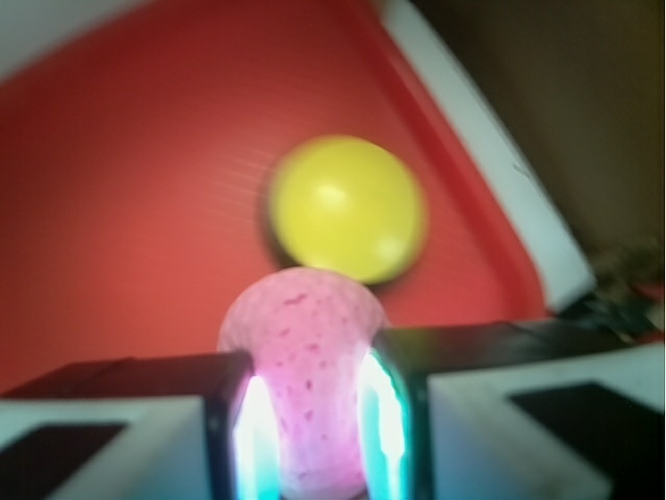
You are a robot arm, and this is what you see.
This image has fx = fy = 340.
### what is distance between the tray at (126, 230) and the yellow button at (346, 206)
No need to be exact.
5 inches

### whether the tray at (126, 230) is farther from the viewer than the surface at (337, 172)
yes

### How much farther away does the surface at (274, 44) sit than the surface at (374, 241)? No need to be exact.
2 inches

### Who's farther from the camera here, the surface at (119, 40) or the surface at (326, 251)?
the surface at (119, 40)

